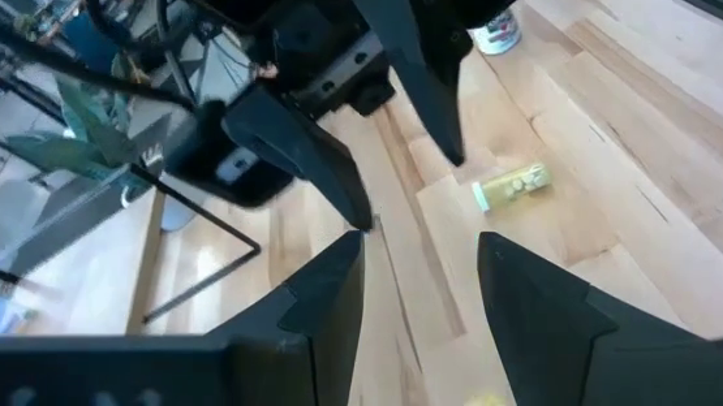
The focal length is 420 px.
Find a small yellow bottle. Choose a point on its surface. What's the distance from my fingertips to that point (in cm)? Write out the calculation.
Where the fingertips would meet: at (423, 249), depth ≈ 11.0 cm
Small yellow bottle: at (513, 185), depth ≈ 37.4 cm
Forward = object depth - fingertip depth = 37.4 - 11.0 = 26.4 cm
Right of the fingertips ≈ 10.5 cm
Down from the fingertips ≈ -1.1 cm
Total distance = sqrt(forward^2 + right^2 + down^2) = sqrt(26.4^2 + 10.5^2 + (-1.1)^2) = 28.4 cm
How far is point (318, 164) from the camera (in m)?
0.166
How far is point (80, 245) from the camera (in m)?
0.414
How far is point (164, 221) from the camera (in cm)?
61.9
